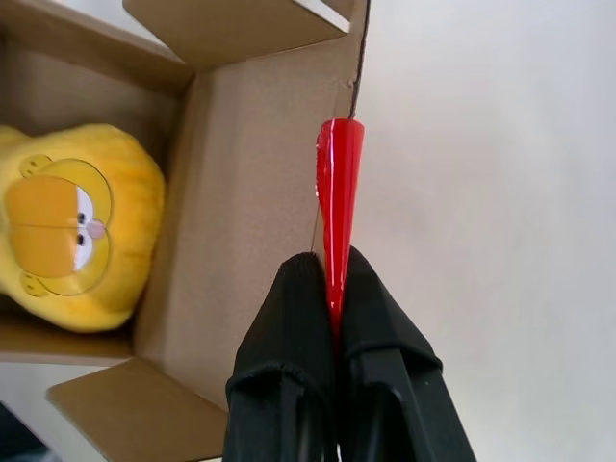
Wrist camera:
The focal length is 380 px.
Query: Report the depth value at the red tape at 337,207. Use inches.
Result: Roughly 2.9 in.
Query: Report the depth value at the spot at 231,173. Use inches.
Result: Roughly 6.1 in.
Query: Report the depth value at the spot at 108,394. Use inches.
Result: Roughly 5.4 in.
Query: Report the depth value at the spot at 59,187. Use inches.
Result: Roughly 6.2 in.
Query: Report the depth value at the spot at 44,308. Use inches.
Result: Roughly 6.4 in.
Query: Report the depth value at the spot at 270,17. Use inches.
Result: Roughly 4.7 in.
